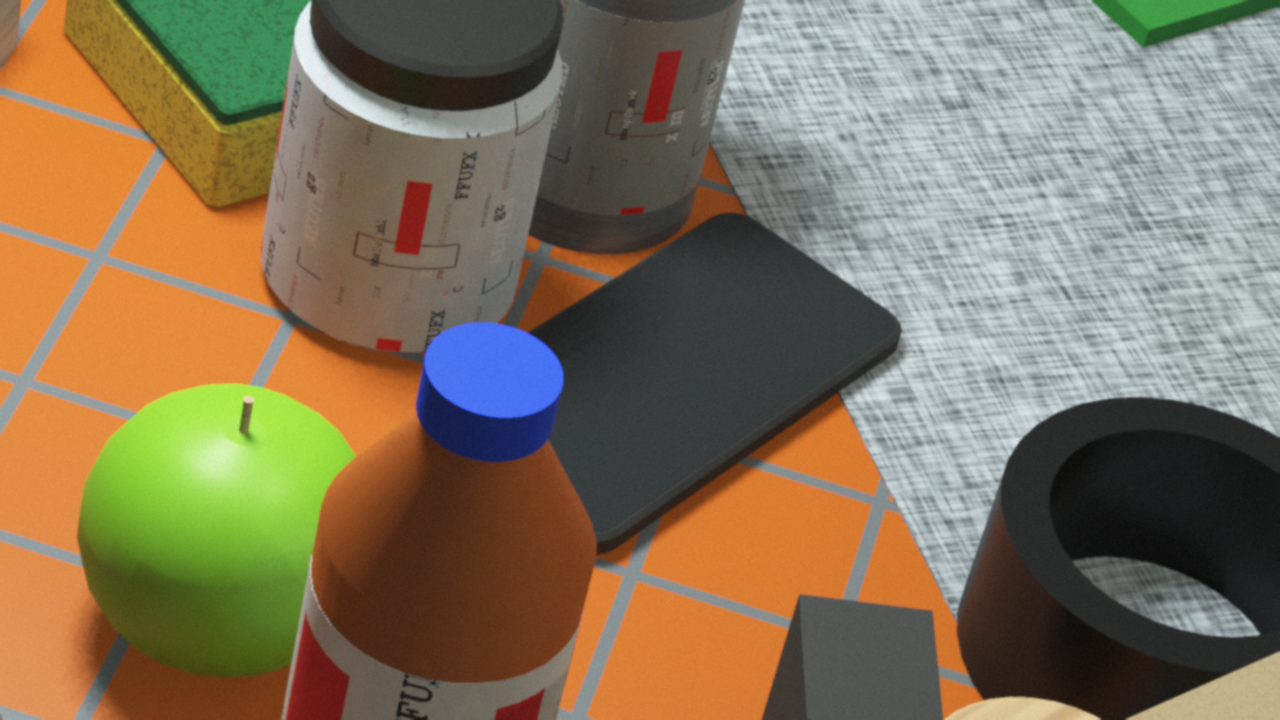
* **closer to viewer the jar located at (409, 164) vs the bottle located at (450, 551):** The bottle
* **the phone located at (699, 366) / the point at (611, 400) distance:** 3.1 centimetres
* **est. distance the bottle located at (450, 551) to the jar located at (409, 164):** 20.8 centimetres
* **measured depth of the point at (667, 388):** 106.4 centimetres
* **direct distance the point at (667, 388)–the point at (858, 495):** 6.0 centimetres
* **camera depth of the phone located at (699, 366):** 107.4 centimetres
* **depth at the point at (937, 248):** 114.7 centimetres
